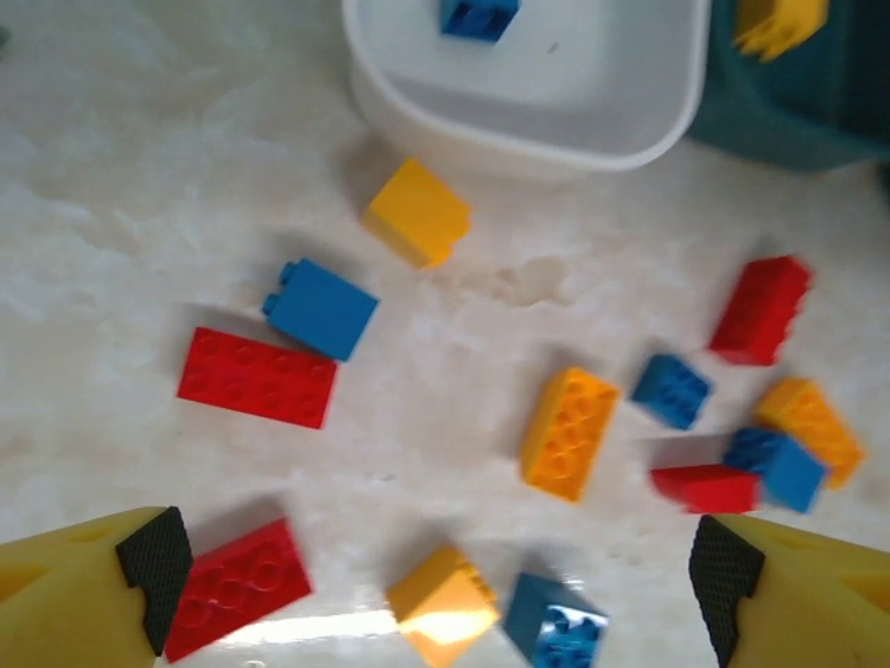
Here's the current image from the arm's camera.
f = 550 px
### Is the orange cube brick at <417, 210> higher or lower than the gripper's aim point in the wrist camera, and by what distance?
Up: 15 mm

### Whether the flat red brick at <257, 377> is to the gripper's right. Return a boolean.
False

### For this frame, decide whether the end effector is aligned with the small blue brick at <321, 308> to within 31 mm. Return a boolean.
False

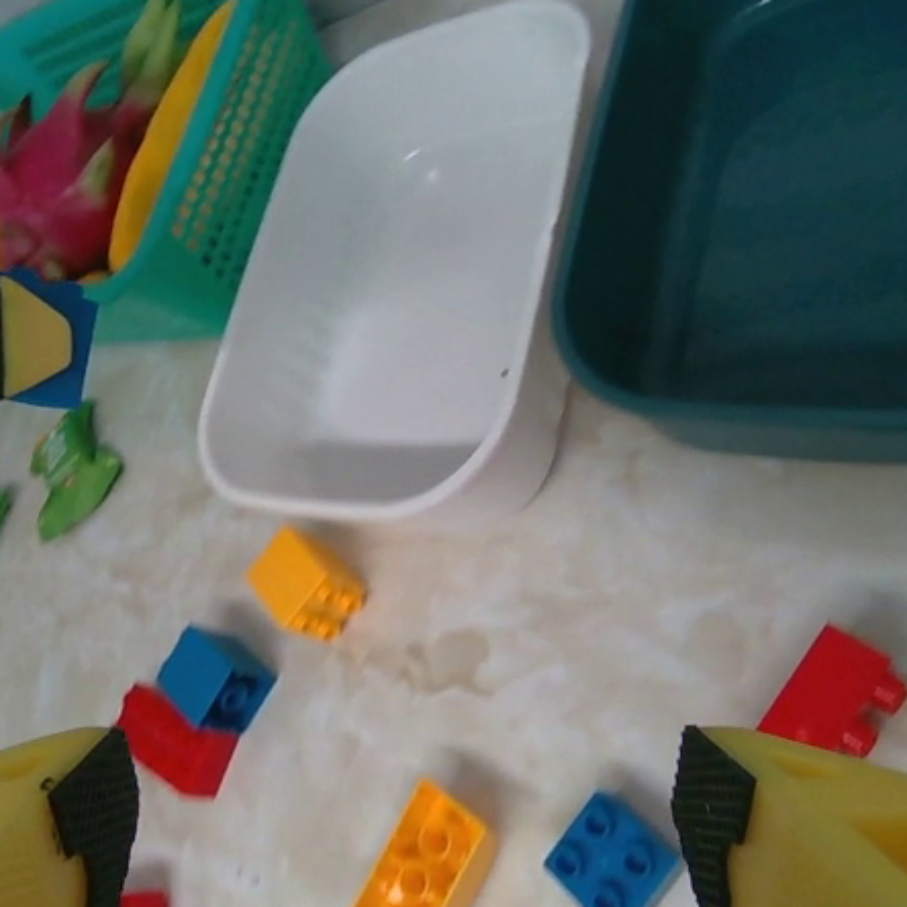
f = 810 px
### Whether the blue square brick at <215, 677> is to the gripper's right. Return a boolean.
False

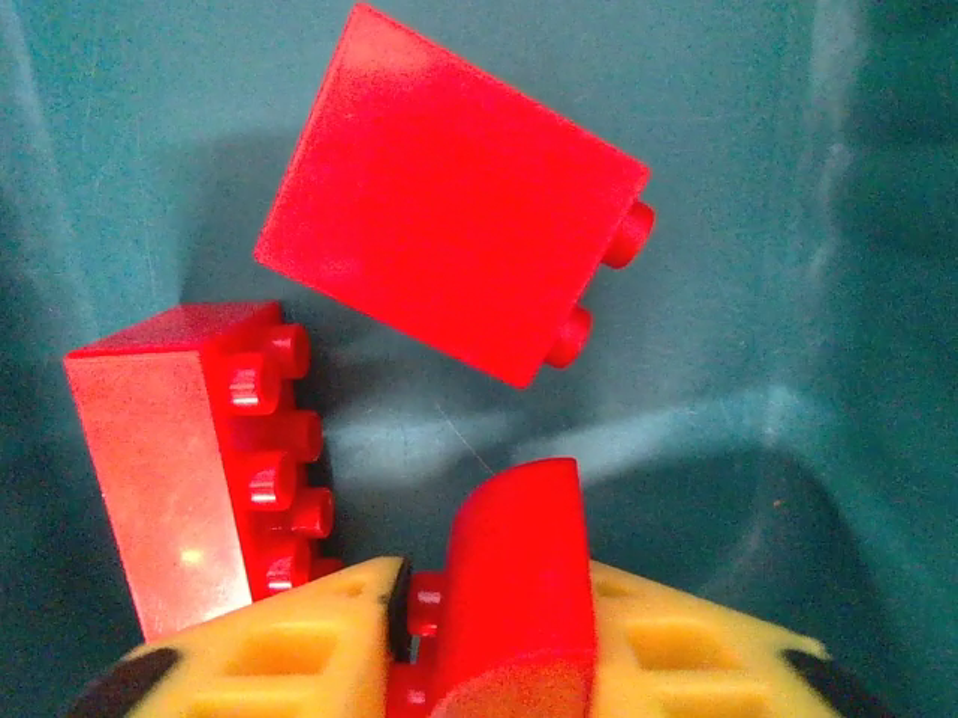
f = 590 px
### Whether the longer red brick at <165, 464> is to the gripper's right. Return a boolean.
False

